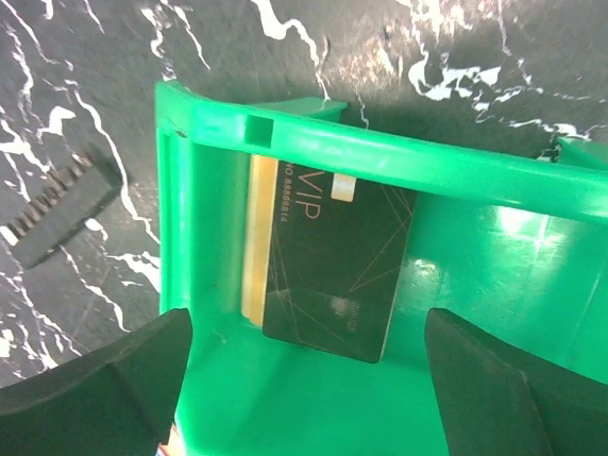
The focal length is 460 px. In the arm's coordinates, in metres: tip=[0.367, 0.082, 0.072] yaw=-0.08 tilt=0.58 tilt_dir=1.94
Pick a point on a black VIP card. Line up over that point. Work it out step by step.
Black VIP card: at (341, 215)
Where the gripper would land: (338, 266)
Error right in the picture ≈ 0.001 m
Error up in the picture ≈ 0.022 m
Picture right, in the arm's axes = (cos(yaw), sin(yaw)) = (cos(-0.08), sin(-0.08)) = (0.997, -0.080)
Picture up, in the arm's axes = (-sin(yaw), cos(yaw)) = (0.080, 0.997)
Move = error right · picture right + error up · picture up = 0.001 · (0.997, -0.080) + 0.022 · (0.080, 0.997) = (0.003, 0.022) m
New position = tip + move = (0.367, 0.082) + (0.003, 0.022) = (0.370, 0.104) m
Distance to move = √(0.003² + 0.022²) = 0.022 m
Lined up before moving (within 0.02 m)? 0.022 ≥ 0.02, so no
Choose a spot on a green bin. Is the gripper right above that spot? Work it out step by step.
Green bin: at (592, 255)
Where the gripper would land: (338, 266)
Error right in the picture ≈ 0.096 m
Error up in the picture ≈ 0.011 m
Picture right, in the arm's axes = (cos(yaw), sin(yaw)) = (cos(-0.08), sin(-0.08)) = (0.997, -0.080)
Picture up, in the arm's axes = (-sin(yaw), cos(yaw)) = (0.080, 0.997)
Move = error right · picture right + error up · picture up = 0.096 · (0.997, -0.080) + 0.011 · (0.080, 0.997) = (0.097, 0.003) m
New position = tip + move = (0.367, 0.082) + (0.097, 0.003) = (0.464, 0.085) m
Distance to move = √(0.097² + 0.003²) = 0.097 m
Lined up (within 0.02 m)? 0.097 ≥ 0.02, so no
